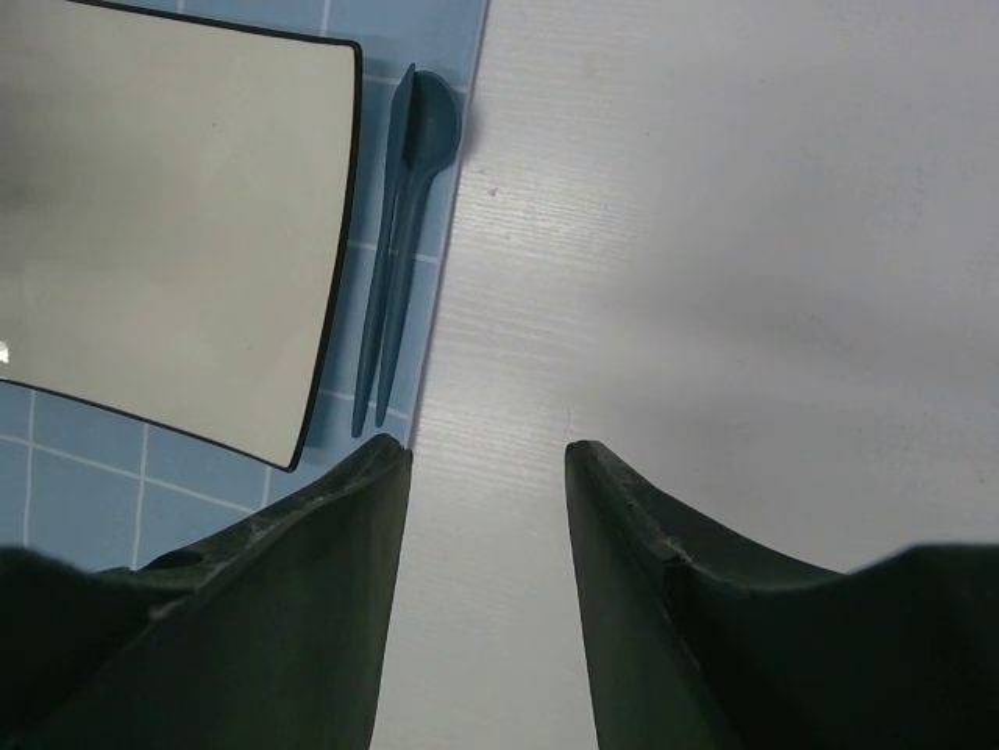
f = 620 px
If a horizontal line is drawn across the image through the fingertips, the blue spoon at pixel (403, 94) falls above it.
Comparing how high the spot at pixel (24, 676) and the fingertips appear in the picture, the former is lower.
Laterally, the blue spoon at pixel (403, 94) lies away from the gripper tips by 41 mm left.
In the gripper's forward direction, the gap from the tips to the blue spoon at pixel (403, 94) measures 202 mm.
